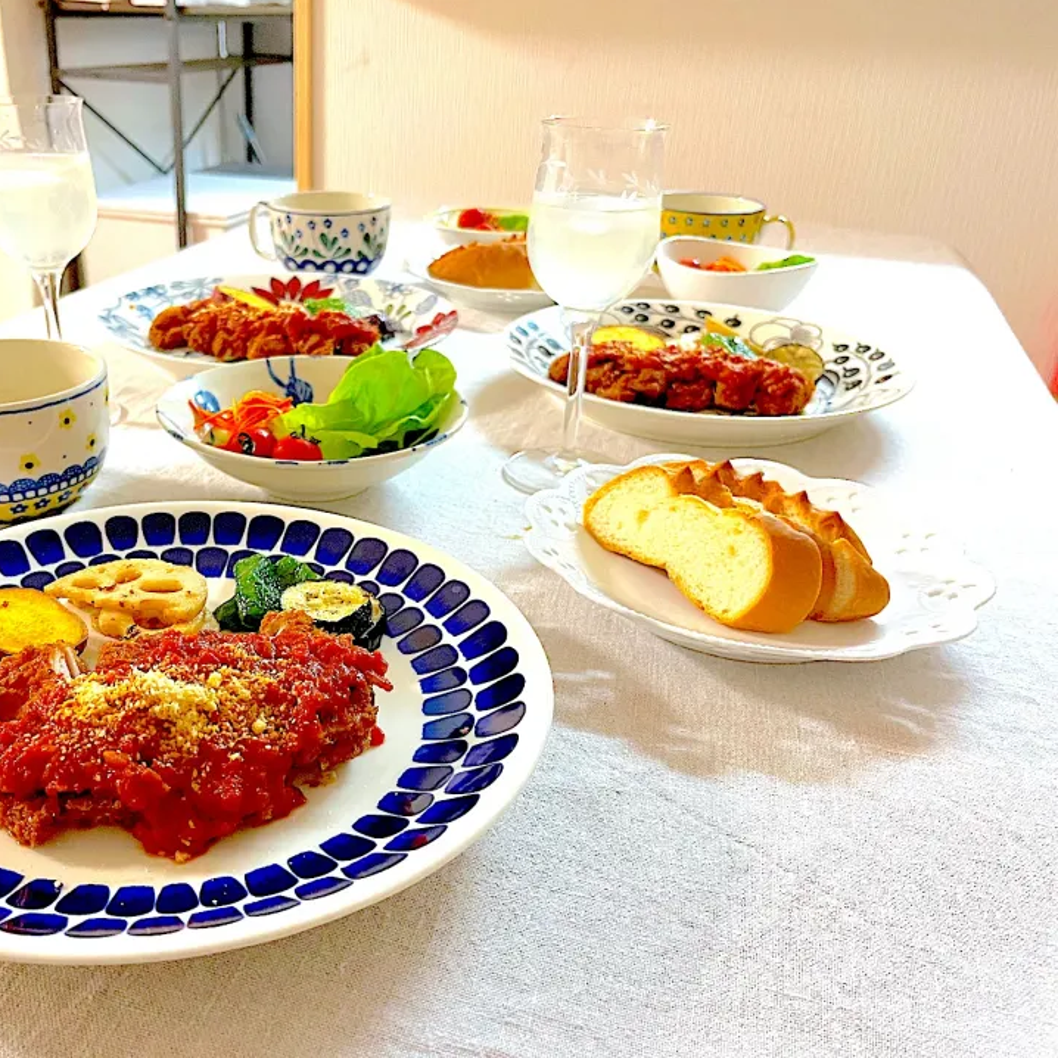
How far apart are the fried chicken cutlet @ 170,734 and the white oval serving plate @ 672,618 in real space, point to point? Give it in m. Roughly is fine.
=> 0.22 m.
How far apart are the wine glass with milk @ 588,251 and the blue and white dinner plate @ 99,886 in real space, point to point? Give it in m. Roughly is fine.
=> 0.40 m.
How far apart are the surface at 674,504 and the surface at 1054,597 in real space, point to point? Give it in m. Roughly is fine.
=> 0.17 m.
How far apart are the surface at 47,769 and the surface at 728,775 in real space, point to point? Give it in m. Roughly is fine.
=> 0.24 m.
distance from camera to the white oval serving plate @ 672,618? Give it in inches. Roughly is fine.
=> 24 in.
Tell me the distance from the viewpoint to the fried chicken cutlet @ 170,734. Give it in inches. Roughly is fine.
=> 19 in.
